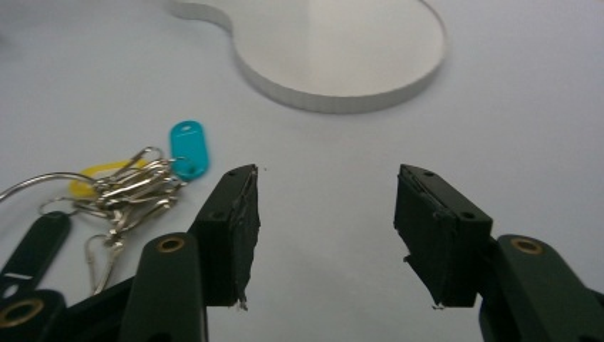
Depth check: is pixel column 49, row 103 in front of the glossy turquoise plastic tag at column 188, row 148 from the camera's point of view? True or false? -> False
Depth check: is pixel column 363, row 83 in front of pixel column 512, row 265 from the camera's point of view? True or false? -> False
Depth check: is pixel column 409, row 214 in front of pixel column 388, row 34 from the camera's point of view? True or false? -> True
Depth check: is pixel column 173, row 116 in front of pixel column 302, row 234 from the camera's point of view? True or false? -> False
For the log: distance between pixel column 512, row 265 and the glossy turquoise plastic tag at column 188, row 148 (m)? No need to be exact. Number only. -> 0.18
how far between pixel column 363, row 83 and pixel column 173, row 116
Answer in m. No need to be exact. Number only. -> 0.13
For the log: distance between pixel column 49, row 103 and pixel column 302, row 234 (m)? No need to be exact. Number only. -> 0.21
